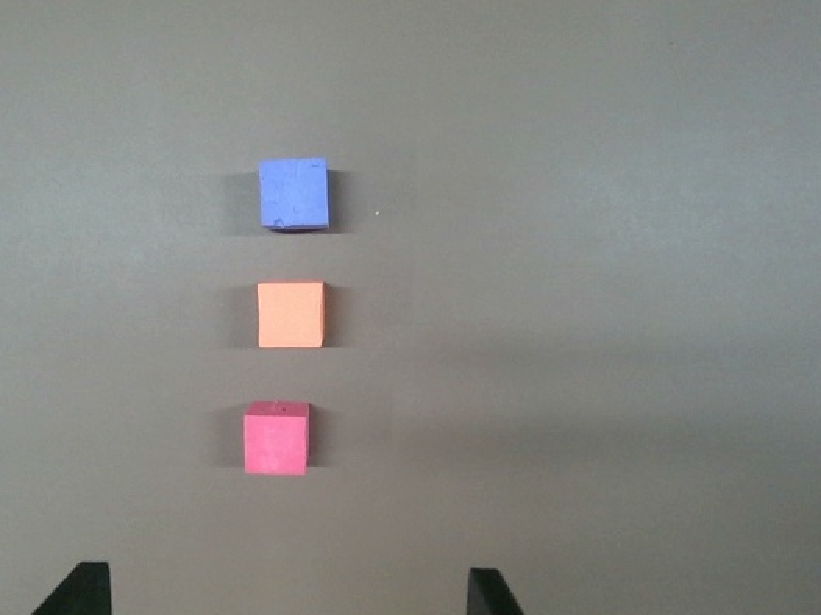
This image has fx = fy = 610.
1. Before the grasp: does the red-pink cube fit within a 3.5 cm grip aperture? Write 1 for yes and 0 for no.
0
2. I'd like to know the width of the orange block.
To fit around the orange block, the fingers should spread 6.0 cm.
